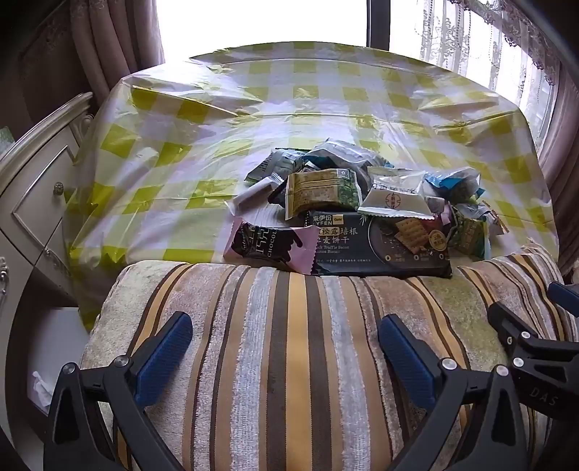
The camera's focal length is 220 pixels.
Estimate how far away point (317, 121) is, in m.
0.361
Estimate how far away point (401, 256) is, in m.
0.157
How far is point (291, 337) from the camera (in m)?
0.104
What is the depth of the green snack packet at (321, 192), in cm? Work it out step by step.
Real span ≈ 7.0 cm
Endpoints: (285, 197), (359, 187)
Apparent span = √((359 − 285)² + (197 − 187)²) = 75 px
Depth = focal length × real span / apparent span = 220 × 7.0 / 75 = 20.5 cm
